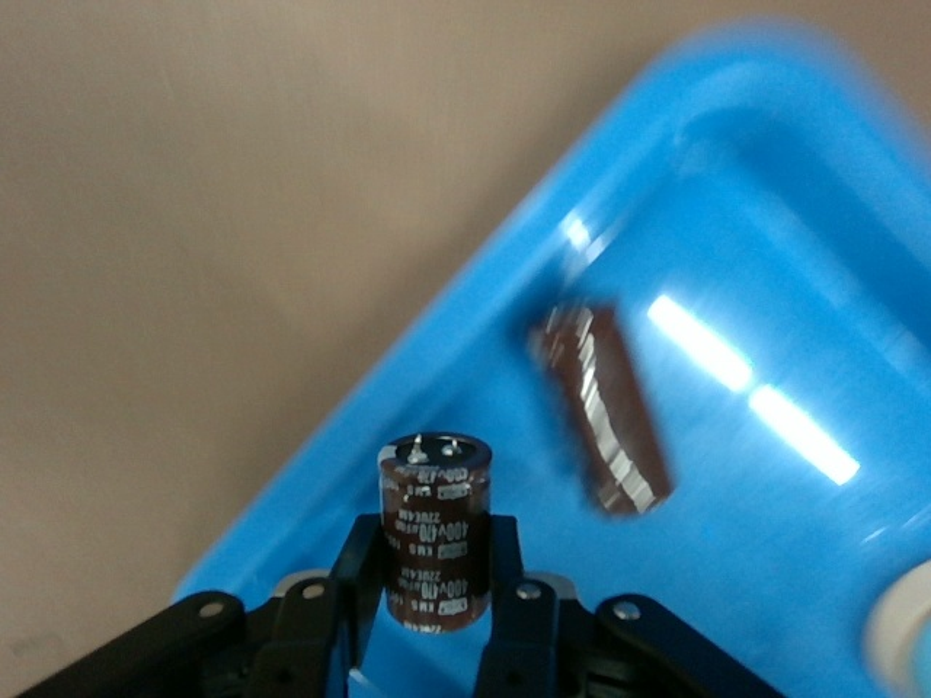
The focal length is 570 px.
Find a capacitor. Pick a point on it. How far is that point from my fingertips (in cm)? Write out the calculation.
Where the fingertips would meet: at (434, 568), depth: about 16.4 cm
Capacitor: at (434, 473), depth: about 13.7 cm
Forward = object depth - fingertip depth = 13.7 - 16.4 = -2.7 cm
Right of the fingertips: about 0.2 cm
Down from the fingertips: about -3.4 cm
Straight-line distance = sqrt(forward^2 + right^2 + down^2) = sqrt((-2.7)^2 + 0.2^2 + (-3.4)^2) = 4.3 cm
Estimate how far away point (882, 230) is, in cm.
15.3
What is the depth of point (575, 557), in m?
0.20
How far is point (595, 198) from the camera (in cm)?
14.3
